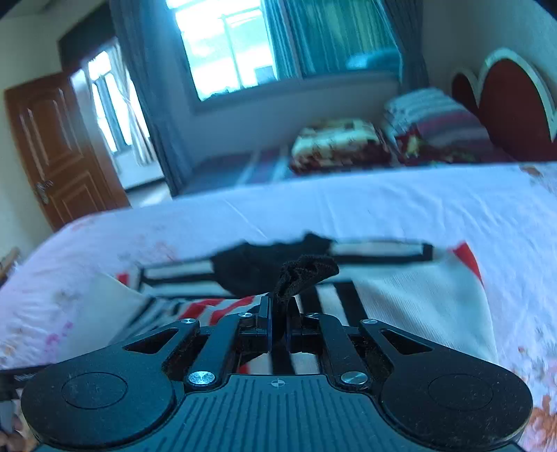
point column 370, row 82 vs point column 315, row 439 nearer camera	point column 315, row 439
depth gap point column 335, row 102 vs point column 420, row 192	4.0 feet
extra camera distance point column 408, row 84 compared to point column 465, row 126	1.5 feet
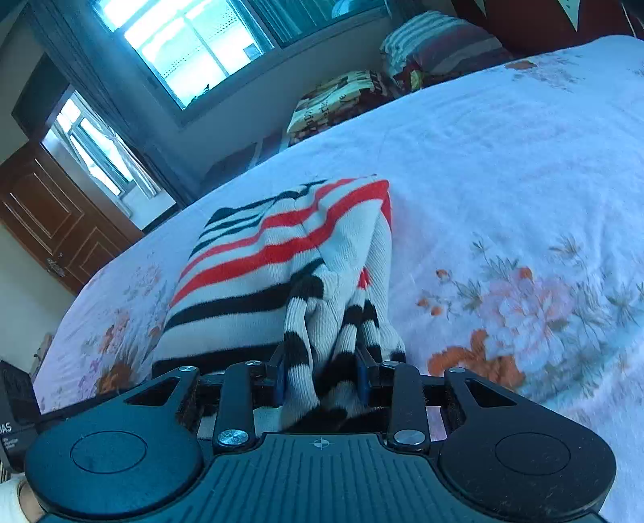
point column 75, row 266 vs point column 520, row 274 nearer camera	point column 520, row 274
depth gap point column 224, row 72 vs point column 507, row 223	4.9 feet
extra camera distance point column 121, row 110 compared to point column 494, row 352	4.3 feet
